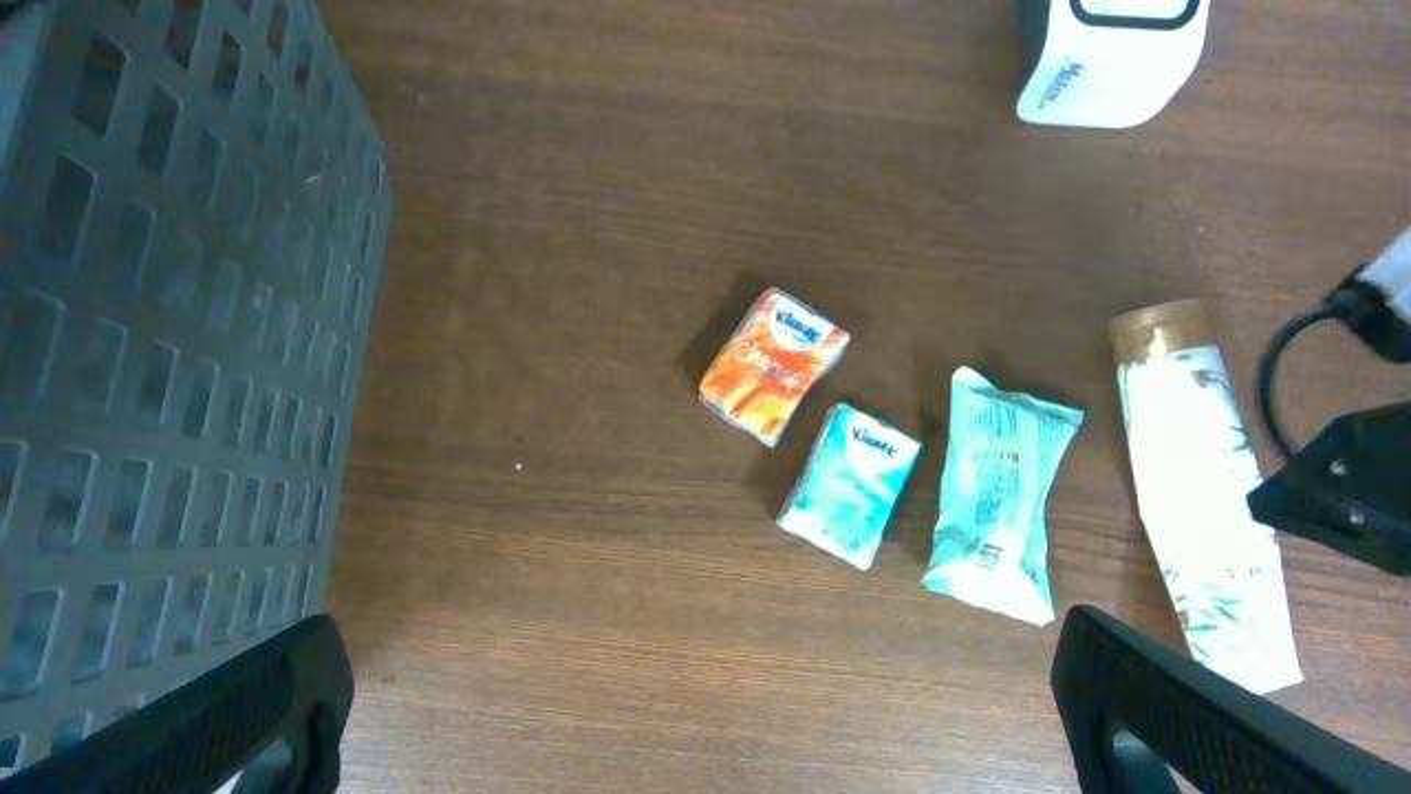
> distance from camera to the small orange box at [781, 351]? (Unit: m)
approximately 0.396 meters
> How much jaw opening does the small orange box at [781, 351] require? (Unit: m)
approximately 0.050 meters
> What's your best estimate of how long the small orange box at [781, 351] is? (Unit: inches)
approximately 3.1 inches
